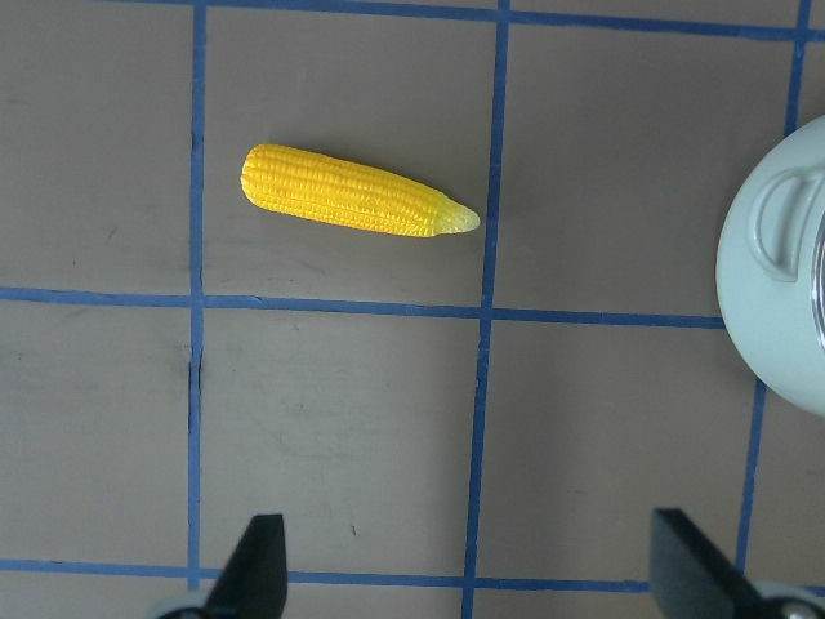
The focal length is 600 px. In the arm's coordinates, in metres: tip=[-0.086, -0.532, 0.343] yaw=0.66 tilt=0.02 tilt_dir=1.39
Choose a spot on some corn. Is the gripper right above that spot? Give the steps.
Corn: pixel (311, 186)
Spot straight below the gripper: (425, 341)
Offset right in the picture: about -0.084 m
Offset up in the picture: about 0.125 m
Picture right, in the arm's axes = (cos(yaw), sin(yaw)) = (cos(0.66), sin(0.66)) = (0.790, 0.613)
Picture up, in the arm's axes = (-sin(yaw), cos(yaw)) = (-0.613, 0.790)
Move = offset right * picture right + offset up * picture up = -0.084 * (0.790, 0.613) + 0.125 * (-0.613, 0.790) = (-0.143, 0.047) m
Goal = tip + move = (-0.086, -0.532) + (-0.143, 0.047) = (-0.229, -0.485) m
Length of the move = sqrt((-0.143)^2 + 0.047^2) = 0.151 m
Lined up (within 0.02 m)? 0.151 >= 0.02, so no
